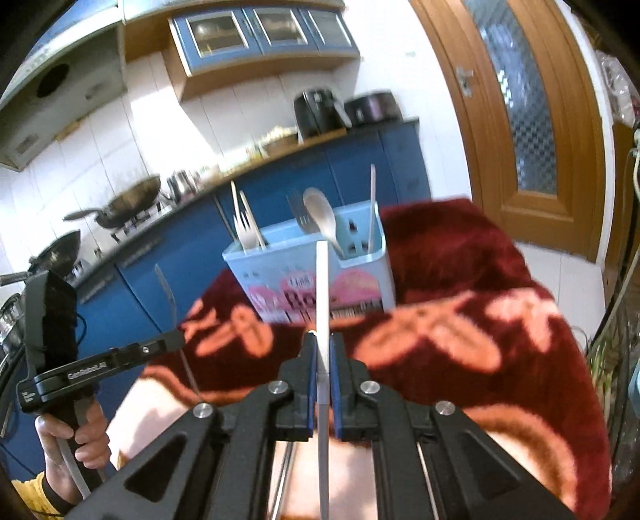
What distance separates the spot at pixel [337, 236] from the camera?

~30cm

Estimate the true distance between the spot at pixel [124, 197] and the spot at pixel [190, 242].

~31cm

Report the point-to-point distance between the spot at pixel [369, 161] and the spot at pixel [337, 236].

~92cm

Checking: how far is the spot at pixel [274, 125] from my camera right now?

~121cm

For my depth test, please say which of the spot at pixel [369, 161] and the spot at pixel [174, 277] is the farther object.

The spot at pixel [369, 161]

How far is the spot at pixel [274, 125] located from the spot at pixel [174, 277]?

~106cm

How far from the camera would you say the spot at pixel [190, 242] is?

~67cm

